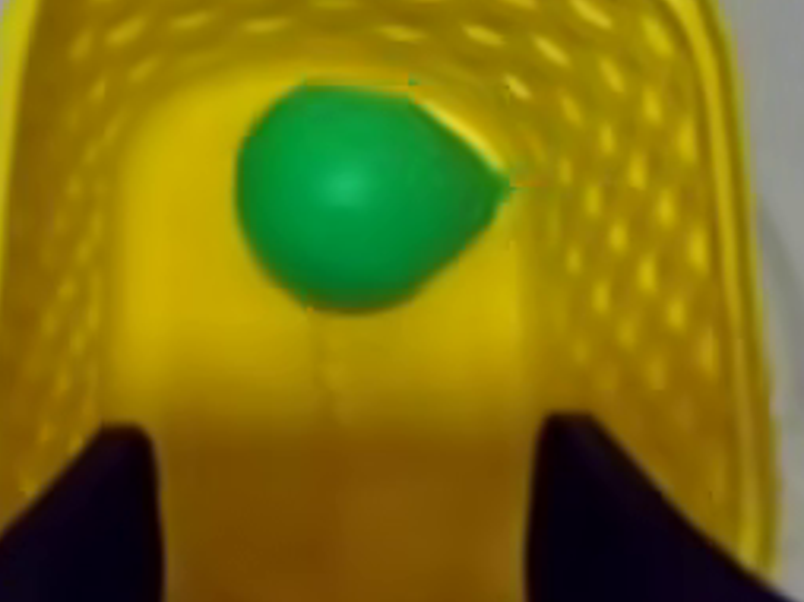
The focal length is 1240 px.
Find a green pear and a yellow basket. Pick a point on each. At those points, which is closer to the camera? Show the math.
Green pear: at (365, 198), depth ≈ 32.9 cm
Yellow basket: at (30, 213), depth ≈ 26.8 cm
Comparison: 26.8 < 32.9
Answer: yellow basket
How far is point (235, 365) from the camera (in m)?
0.347
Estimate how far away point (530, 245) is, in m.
0.365
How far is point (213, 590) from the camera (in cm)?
32.5
